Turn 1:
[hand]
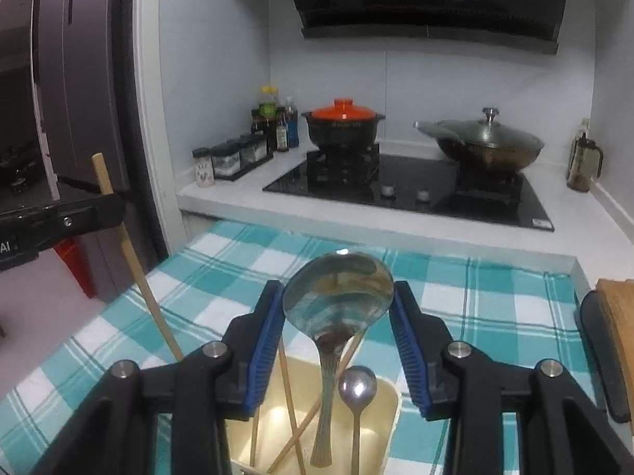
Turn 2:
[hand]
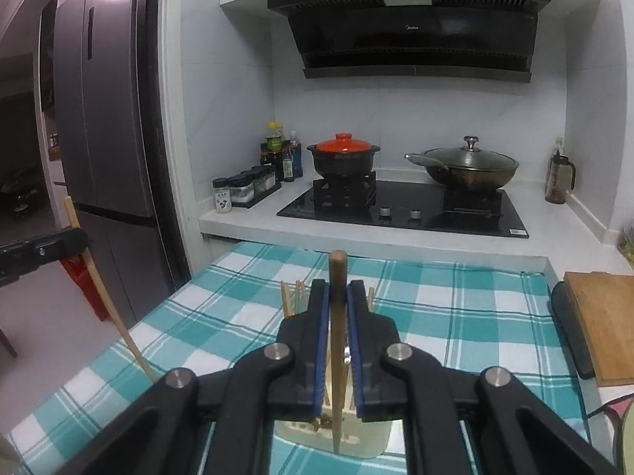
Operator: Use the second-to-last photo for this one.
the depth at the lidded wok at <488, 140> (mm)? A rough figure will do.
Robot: I'd estimate 692 millimetres.
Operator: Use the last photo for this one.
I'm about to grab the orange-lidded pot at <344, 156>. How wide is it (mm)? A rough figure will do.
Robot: Maybe 206 millimetres.
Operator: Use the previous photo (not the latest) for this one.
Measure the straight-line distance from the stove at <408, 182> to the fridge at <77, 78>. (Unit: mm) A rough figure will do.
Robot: Roughly 1190 millimetres.
